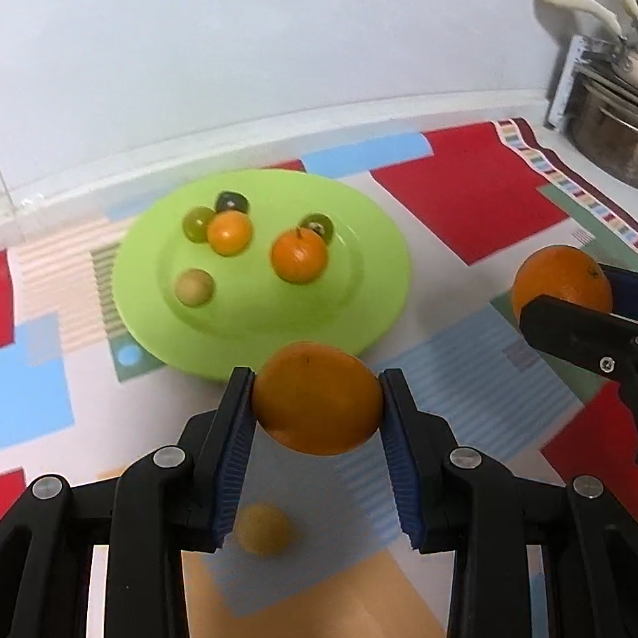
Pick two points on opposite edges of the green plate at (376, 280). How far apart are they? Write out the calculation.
Physical size: about 22.0 cm
Edges: (111, 298), (406, 241)
Apparent size = sqrt((406 - 111)^2 + (298 - 241)^2) = 300 px
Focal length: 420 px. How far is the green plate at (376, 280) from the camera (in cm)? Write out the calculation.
Depth = focal length * physical size / apparent size = 420 * 22.0 / 300 = 30.8 cm
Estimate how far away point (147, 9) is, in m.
0.254
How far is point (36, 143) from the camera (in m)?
0.275
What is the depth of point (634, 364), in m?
0.090
